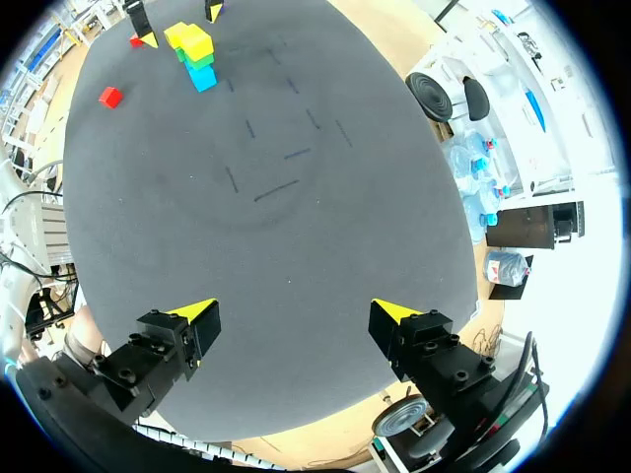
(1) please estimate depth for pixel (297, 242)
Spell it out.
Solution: Twenty-five centimetres
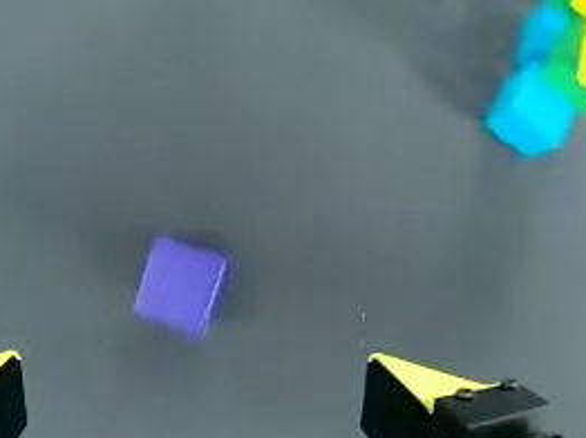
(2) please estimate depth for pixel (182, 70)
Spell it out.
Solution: Twenty-one centimetres
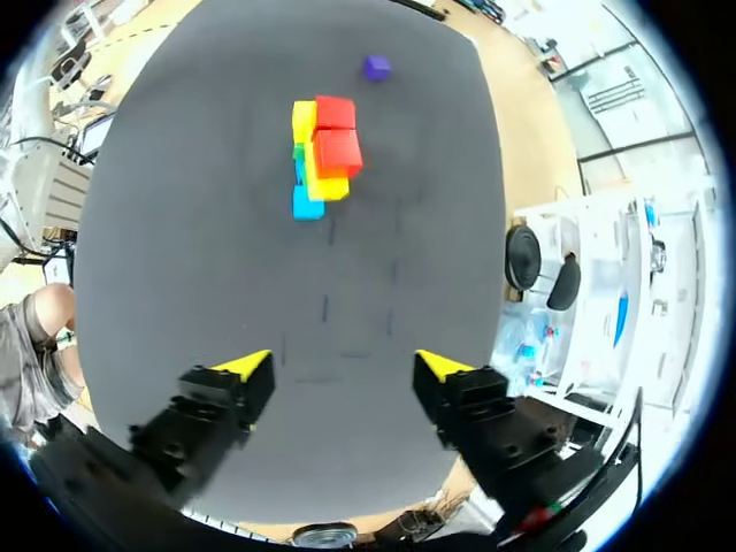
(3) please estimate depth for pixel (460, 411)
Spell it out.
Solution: Six centimetres
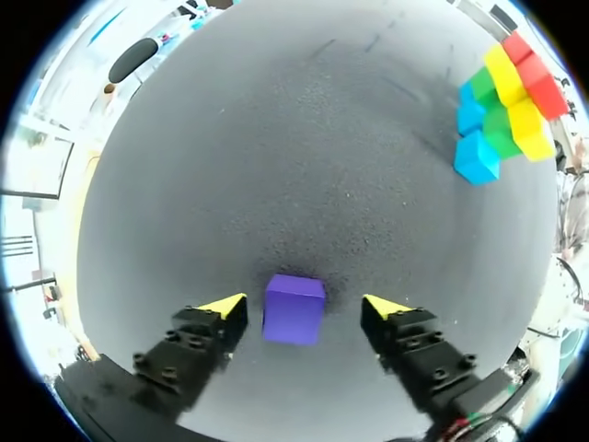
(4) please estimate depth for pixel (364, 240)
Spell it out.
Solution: Twelve centimetres
